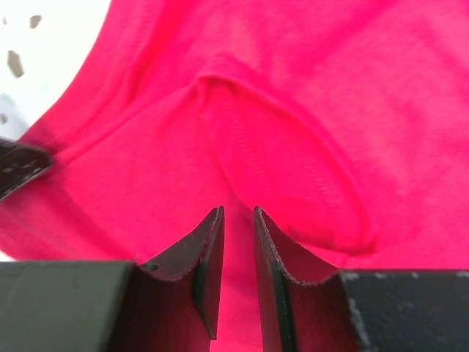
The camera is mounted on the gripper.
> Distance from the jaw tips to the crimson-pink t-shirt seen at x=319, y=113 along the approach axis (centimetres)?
Roughly 5.2 cm
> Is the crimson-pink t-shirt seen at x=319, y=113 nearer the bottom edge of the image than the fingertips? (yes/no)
No
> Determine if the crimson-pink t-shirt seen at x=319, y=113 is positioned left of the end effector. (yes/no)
No
